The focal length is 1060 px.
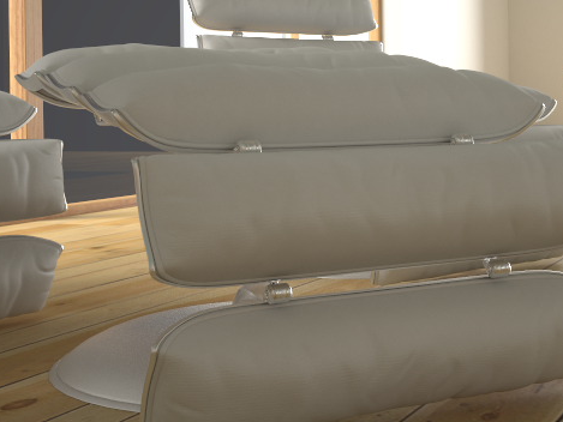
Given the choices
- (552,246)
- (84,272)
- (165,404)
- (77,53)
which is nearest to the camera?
(165,404)

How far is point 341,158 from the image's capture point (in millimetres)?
1104

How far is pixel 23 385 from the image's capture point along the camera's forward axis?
1.40 m

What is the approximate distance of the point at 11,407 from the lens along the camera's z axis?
4.26ft

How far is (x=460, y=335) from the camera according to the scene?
1153 mm

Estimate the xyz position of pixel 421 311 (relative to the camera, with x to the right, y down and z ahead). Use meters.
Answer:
(0.15, 0.11, 1.15)

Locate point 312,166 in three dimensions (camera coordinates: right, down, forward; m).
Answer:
(0.03, -0.05, 1.08)

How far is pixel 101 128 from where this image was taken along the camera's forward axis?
3793 mm

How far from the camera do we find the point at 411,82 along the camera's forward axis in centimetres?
126

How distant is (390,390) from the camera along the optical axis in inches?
44.3

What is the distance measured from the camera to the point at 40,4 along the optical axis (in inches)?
136

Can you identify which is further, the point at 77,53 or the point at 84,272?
the point at 84,272

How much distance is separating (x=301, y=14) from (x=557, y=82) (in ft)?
17.5

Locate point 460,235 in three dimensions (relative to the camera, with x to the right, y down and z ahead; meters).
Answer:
(0.19, 0.03, 1.15)

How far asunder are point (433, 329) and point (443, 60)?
18.0 ft

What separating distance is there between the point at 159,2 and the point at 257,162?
3.13 meters

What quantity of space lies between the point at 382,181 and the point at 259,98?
0.17 metres

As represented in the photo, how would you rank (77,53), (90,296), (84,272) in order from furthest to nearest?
1. (84,272)
2. (90,296)
3. (77,53)

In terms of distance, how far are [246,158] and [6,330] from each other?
2.72 feet

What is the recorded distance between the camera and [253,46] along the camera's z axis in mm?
2450

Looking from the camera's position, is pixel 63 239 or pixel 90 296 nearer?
pixel 90 296

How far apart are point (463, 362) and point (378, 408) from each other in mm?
104

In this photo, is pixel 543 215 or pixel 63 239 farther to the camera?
pixel 63 239
